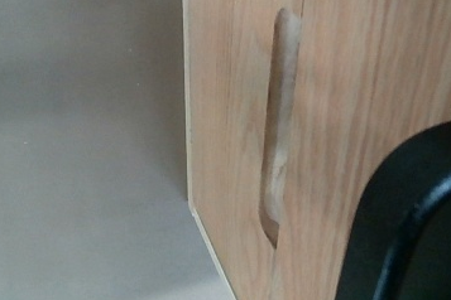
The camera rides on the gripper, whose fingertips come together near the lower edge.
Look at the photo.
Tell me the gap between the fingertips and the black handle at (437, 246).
~3.0 inches

